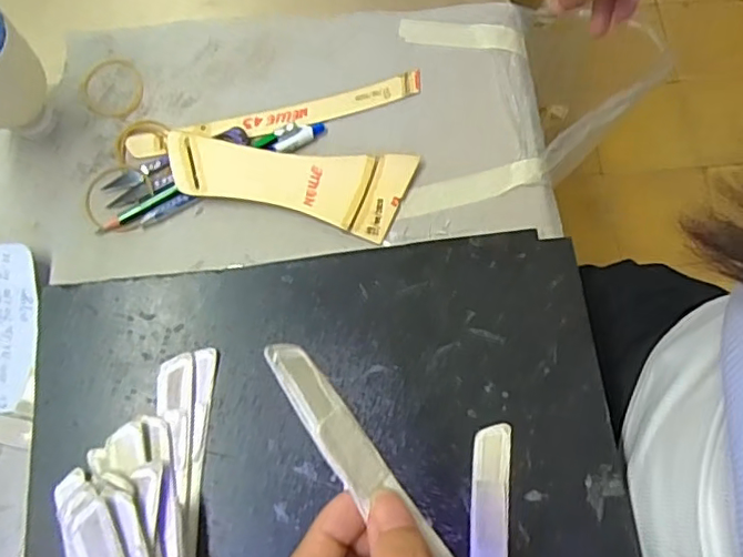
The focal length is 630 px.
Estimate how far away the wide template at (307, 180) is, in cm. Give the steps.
Edges: (165, 144), (418, 170)
Physical size ≈ 16.7 cm
Size in the image = √((418 − 165)² + (170 − 144)²) = 254 px
Depth = focal length × physical size / size in the image = 630 × 16.7 / 254 = 41.4 cm
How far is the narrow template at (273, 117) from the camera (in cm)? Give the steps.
Edges: (126, 150), (421, 83)
Physical size ≈ 20.8 cm
Size in the image = √((421 − 126)² + (150 − 83)²) = 303 px
Depth = focal length × physical size / size in the image = 630 × 20.8 / 303 = 43.2 cm
